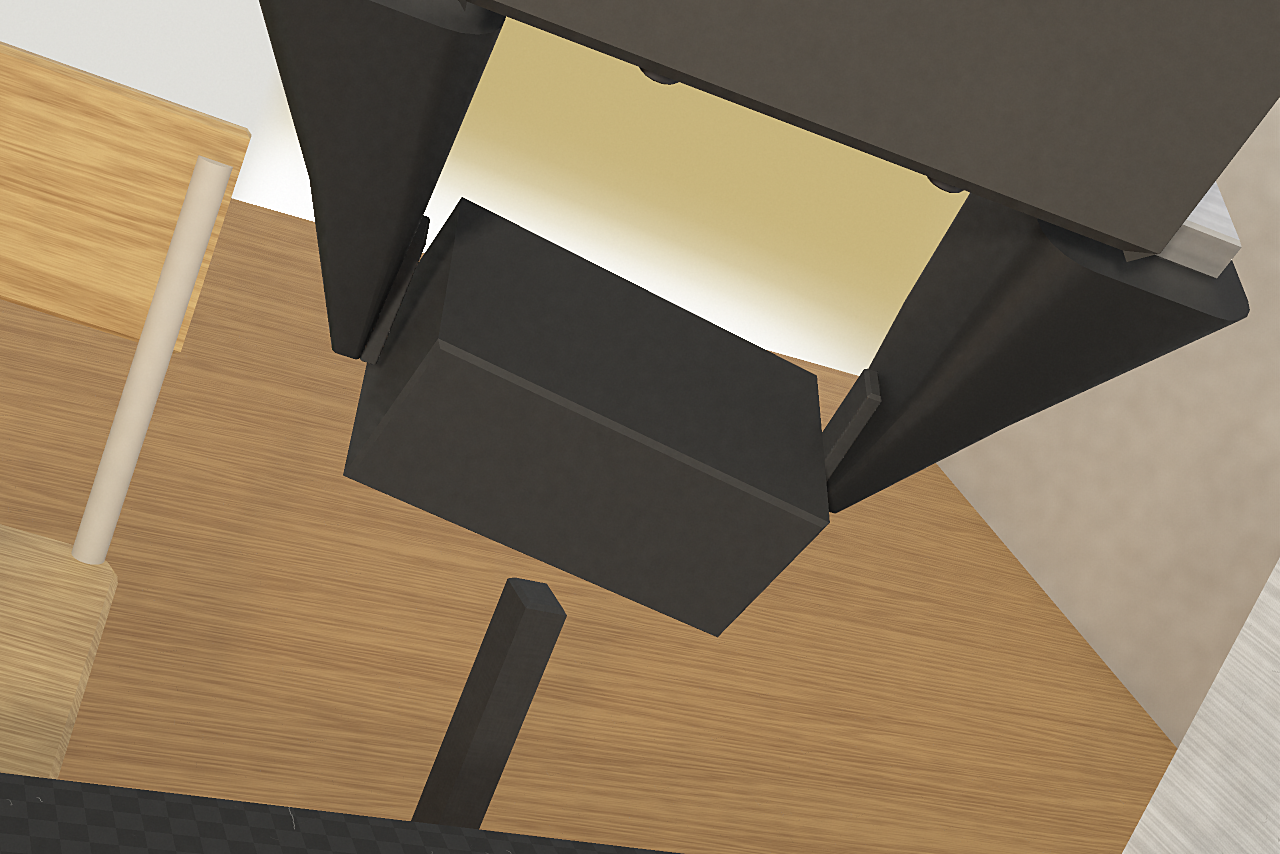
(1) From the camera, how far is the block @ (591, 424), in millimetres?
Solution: 219 millimetres
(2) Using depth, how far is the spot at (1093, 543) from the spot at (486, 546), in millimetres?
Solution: 1636 millimetres
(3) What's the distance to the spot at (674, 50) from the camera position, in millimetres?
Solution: 176 millimetres
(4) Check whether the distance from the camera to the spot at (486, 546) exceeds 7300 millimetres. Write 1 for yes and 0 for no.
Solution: 0
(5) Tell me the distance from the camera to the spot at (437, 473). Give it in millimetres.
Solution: 225 millimetres
